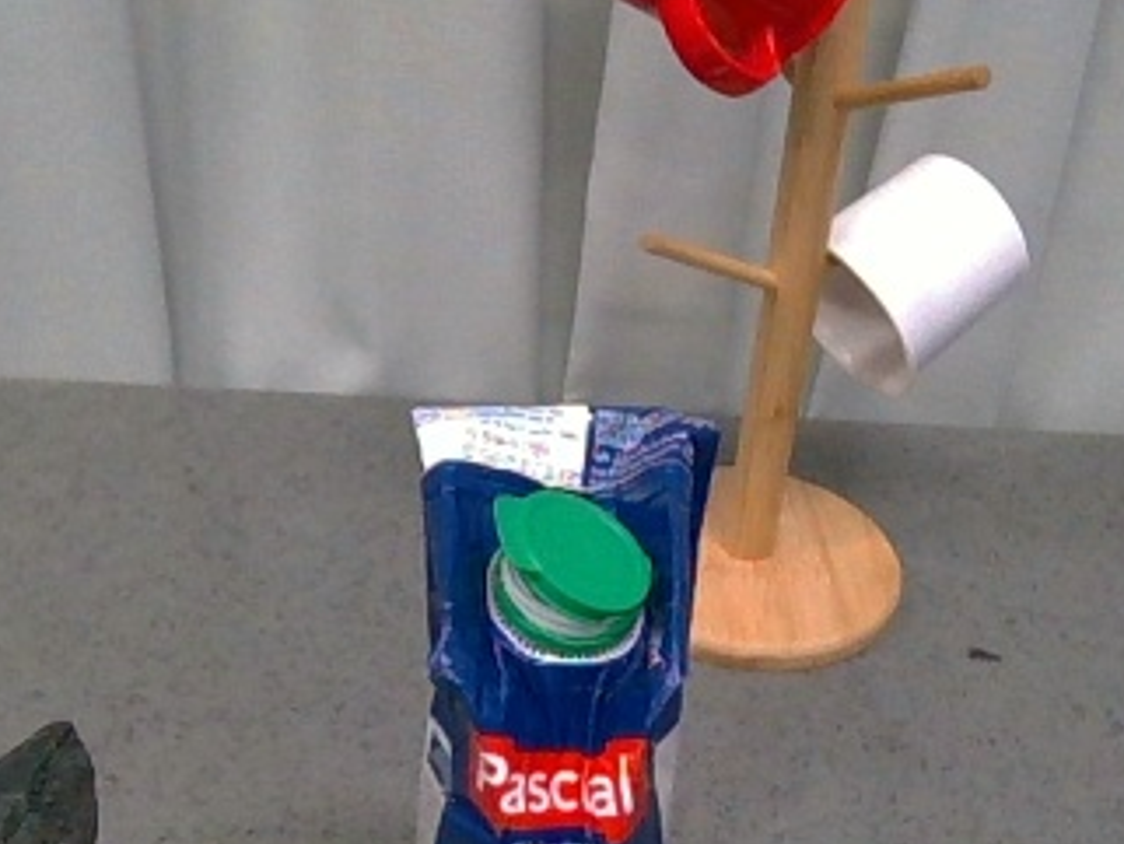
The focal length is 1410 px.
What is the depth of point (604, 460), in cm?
29.3
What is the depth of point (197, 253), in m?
0.684
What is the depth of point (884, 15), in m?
0.598
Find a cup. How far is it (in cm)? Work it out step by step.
Pixel: (926, 253)
Opposite edges: (825, 349), (988, 185)
Span in the image = √((988 − 825)² + (349 − 185)²) = 231 px
Actual span ≈ 8.7 cm
Depth = focal length × actual span / span in the image = 1410 × 8.7 / 231 = 53.1 cm
